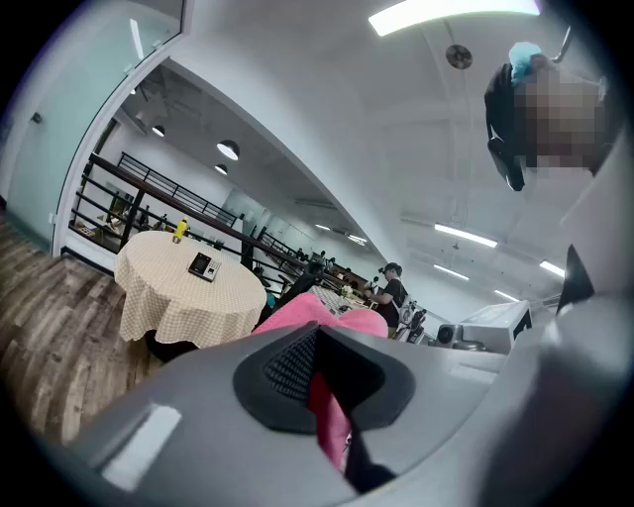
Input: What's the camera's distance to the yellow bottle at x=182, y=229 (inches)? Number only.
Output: 38.8
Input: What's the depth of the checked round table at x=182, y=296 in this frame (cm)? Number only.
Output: 55.1
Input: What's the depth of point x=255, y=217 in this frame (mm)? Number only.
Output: 8317
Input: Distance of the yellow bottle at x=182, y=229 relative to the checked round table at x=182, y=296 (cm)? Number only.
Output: 75.8
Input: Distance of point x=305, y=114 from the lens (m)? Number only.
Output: 1.758
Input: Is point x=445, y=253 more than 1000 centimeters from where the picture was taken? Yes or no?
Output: no
